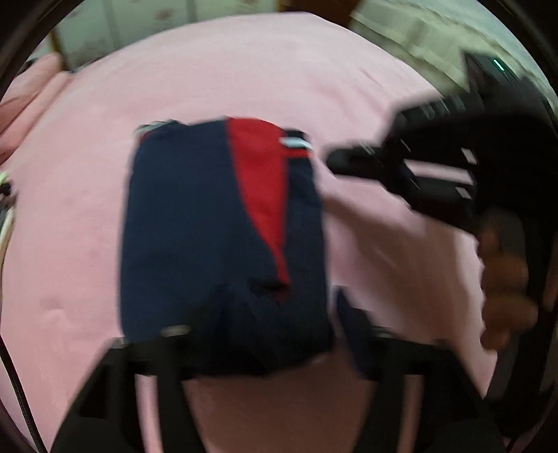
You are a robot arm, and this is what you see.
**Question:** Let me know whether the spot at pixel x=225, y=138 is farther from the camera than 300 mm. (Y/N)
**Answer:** N

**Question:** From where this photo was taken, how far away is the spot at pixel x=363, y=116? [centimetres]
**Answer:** 21.3 cm

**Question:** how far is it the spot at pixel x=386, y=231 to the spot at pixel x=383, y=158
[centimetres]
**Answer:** 7.2 cm

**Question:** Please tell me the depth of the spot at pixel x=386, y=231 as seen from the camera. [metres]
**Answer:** 0.156 m

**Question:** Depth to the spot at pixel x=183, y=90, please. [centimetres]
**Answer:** 24.5 cm

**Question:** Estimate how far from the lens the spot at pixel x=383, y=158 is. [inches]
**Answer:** 4.1 in

